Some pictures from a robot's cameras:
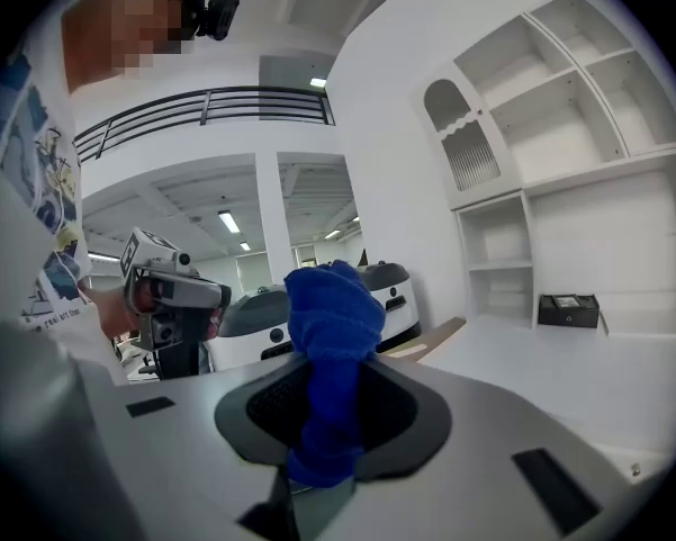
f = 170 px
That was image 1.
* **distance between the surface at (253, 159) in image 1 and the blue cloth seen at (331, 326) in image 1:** 191 cm
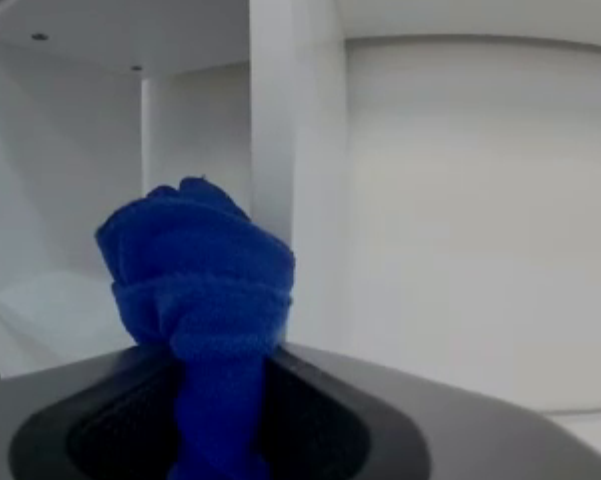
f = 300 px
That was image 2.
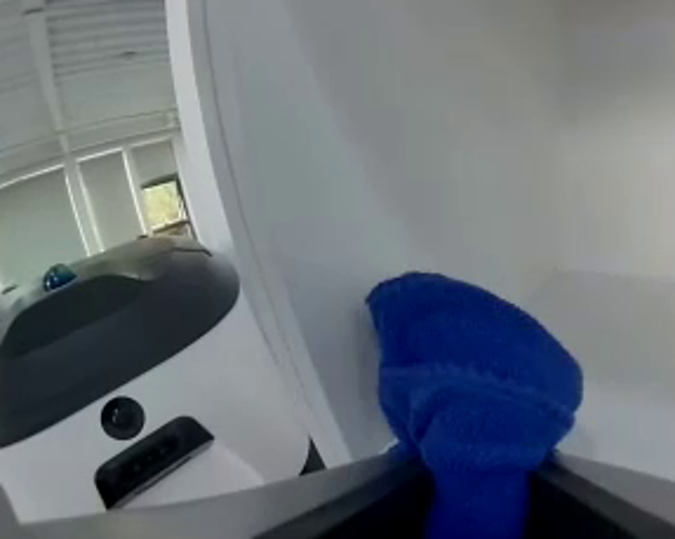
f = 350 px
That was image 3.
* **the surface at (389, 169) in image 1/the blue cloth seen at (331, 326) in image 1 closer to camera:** The blue cloth seen at (331, 326) in image 1
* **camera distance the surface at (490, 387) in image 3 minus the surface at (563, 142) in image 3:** -15 cm
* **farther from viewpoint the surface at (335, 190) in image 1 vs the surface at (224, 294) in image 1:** The surface at (335, 190) in image 1
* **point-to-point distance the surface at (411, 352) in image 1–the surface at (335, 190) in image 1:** 300 cm
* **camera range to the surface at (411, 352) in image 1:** 68 cm
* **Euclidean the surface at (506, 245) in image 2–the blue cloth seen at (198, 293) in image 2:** 34 cm
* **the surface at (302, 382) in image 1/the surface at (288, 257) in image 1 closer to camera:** The surface at (302, 382) in image 1
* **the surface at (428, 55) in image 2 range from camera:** 30 cm
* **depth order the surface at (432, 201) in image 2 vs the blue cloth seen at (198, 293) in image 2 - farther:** The surface at (432, 201) in image 2
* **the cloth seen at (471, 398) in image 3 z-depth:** 8 cm
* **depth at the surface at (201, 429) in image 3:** 49 cm
